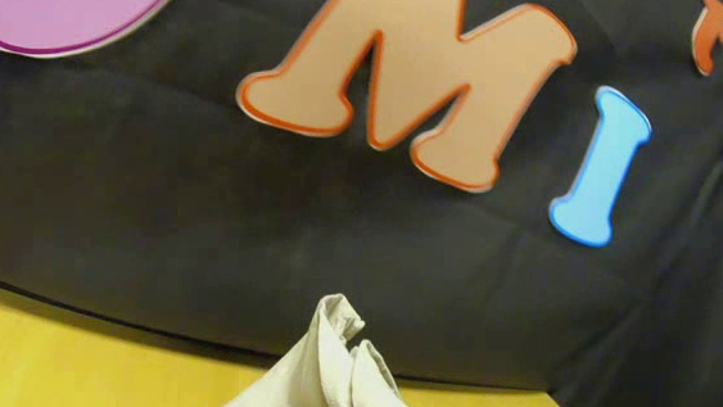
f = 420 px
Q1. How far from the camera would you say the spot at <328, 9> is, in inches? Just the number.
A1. 13.9

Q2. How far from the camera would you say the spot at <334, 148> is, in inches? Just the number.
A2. 16.0

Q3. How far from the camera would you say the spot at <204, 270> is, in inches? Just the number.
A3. 16.1

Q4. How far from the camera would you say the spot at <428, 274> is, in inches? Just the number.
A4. 18.6

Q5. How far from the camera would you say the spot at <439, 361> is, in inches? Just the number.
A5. 20.1

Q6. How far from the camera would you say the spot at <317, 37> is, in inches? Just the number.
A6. 14.1

